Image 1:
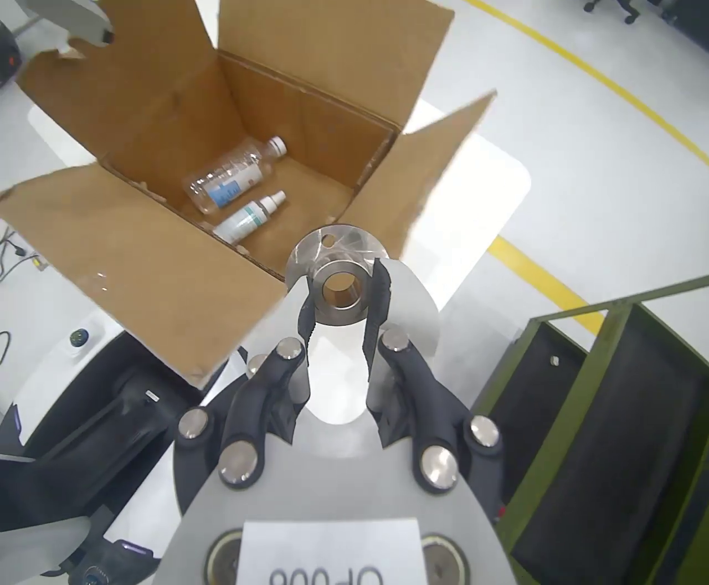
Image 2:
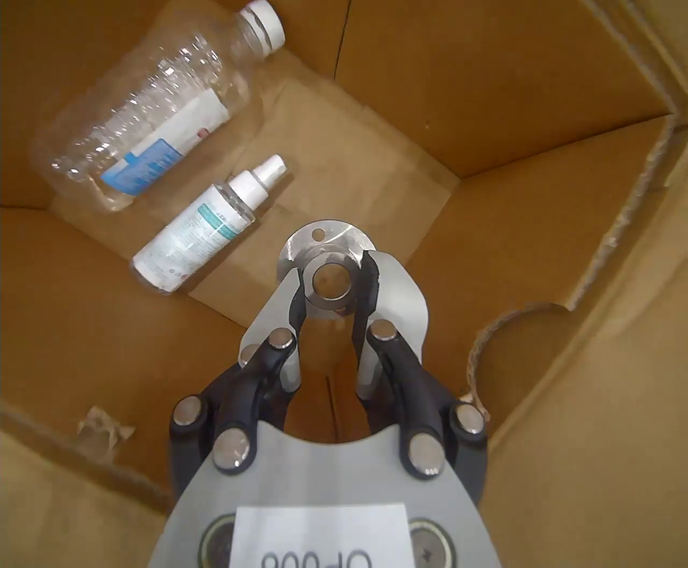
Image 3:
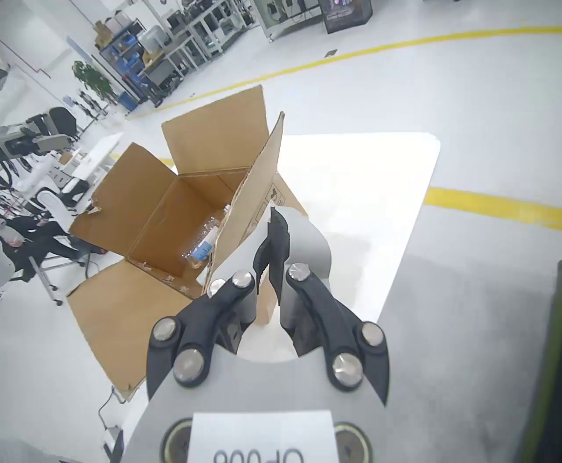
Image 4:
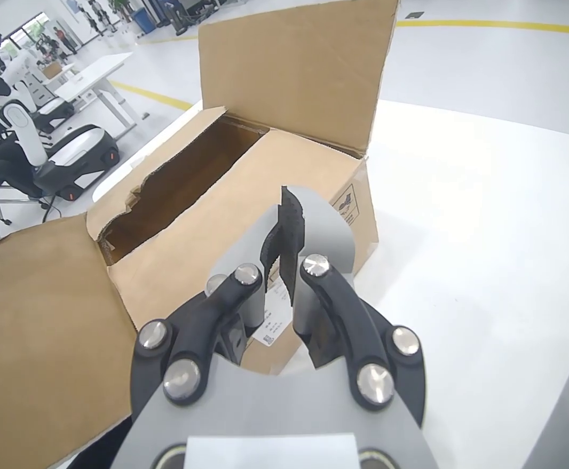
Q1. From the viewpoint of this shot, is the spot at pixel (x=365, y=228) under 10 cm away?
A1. no

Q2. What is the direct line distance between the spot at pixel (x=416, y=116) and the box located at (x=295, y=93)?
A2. Close to 29.3 cm.

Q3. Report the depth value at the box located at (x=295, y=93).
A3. Approximately 25.7 cm.

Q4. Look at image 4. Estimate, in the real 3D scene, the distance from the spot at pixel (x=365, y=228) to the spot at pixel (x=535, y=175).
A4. Around 25.2 cm.

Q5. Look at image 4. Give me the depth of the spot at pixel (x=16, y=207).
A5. Close to 225.6 cm.

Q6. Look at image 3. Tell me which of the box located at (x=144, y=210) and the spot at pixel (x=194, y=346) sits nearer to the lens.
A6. Should be the spot at pixel (x=194, y=346).

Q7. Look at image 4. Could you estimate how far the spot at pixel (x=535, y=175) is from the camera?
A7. Roughly 31.0 cm.

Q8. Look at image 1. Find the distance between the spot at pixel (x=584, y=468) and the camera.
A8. The spot at pixel (x=584, y=468) sits about 52.8 cm away.

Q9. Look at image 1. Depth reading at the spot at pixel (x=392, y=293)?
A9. It's about 10.4 cm away.

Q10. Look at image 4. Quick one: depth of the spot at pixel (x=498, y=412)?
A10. Maybe 22.6 cm.

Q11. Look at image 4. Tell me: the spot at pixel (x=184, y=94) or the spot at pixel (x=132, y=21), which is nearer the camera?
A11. The spot at pixel (x=184, y=94) sits closer.

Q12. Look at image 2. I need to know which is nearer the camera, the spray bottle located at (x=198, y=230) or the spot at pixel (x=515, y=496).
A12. The spot at pixel (x=515, y=496) is the nearer one.

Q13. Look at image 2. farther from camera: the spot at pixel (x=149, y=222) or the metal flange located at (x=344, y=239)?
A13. My answer is the spot at pixel (x=149, y=222).

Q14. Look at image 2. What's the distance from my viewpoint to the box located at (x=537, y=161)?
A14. Depth: 14.5 cm.

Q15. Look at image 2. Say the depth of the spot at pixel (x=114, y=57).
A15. 17.0 cm or so.

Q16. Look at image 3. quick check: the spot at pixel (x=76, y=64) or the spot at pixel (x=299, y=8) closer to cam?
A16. The spot at pixel (x=299, y=8).

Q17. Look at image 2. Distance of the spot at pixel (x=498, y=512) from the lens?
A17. 8.8 cm, roughly.

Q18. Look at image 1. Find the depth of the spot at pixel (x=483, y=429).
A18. 6.6 cm, roughly.

